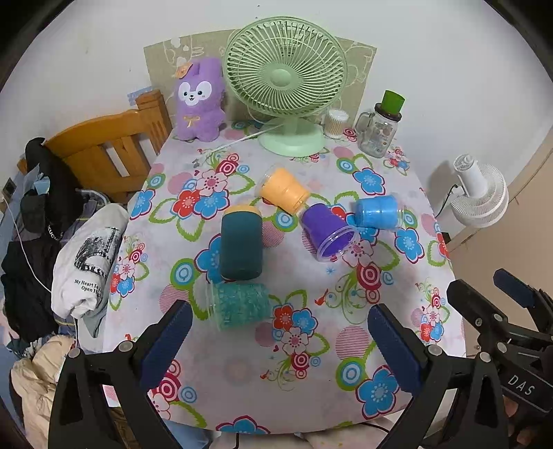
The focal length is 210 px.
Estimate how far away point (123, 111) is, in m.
0.435
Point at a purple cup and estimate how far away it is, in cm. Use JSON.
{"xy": [331, 234], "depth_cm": 29.8}
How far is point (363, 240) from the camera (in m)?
0.380
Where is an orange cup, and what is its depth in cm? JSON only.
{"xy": [279, 187], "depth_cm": 35.3}
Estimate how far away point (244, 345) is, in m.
0.285
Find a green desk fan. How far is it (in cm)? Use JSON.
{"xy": [285, 67], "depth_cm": 25.1}
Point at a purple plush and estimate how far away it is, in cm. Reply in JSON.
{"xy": [198, 92], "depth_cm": 38.8}
